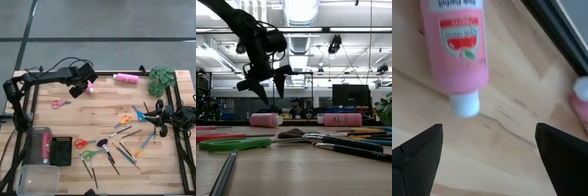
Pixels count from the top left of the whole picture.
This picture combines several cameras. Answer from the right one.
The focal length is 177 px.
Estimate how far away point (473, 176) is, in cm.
23.1
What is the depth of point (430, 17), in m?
0.13
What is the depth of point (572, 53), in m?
0.23
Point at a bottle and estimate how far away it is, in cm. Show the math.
Location: (454, 51)
Edge pixels: (430, 59), (486, 55)
Apparent span = sqrt((486 - 430)**2 + (59 - 55)**2) = 56 px
Physical span ~ 4.5 cm
Distance = focal length * physical span / apparent span = 177 * 4.5 / 56 = 14.2 cm
